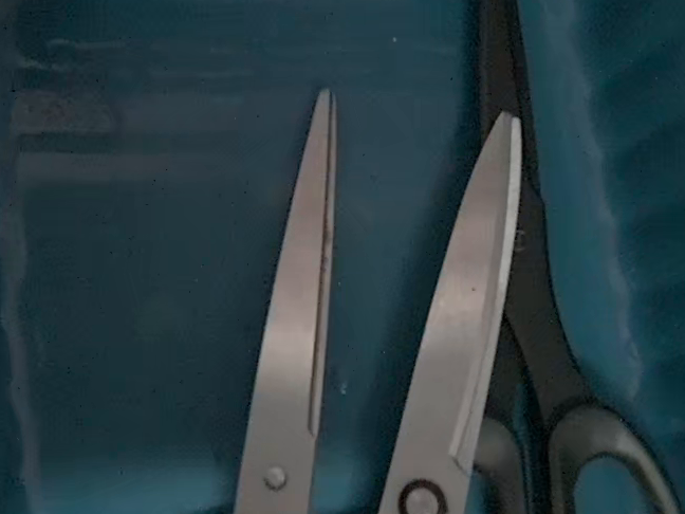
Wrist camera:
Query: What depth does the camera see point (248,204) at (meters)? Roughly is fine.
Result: 0.16
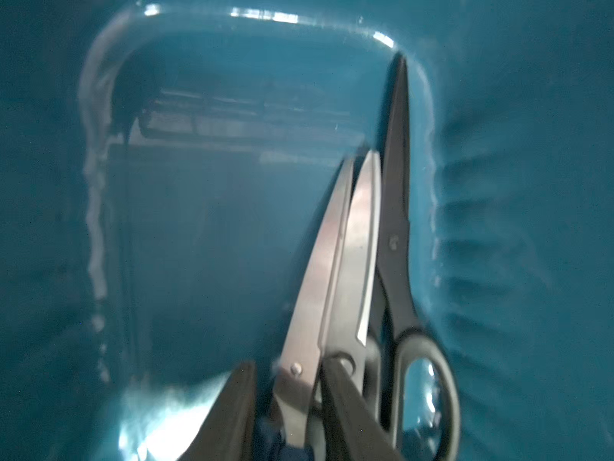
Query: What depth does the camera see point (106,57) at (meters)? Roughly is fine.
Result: 0.09
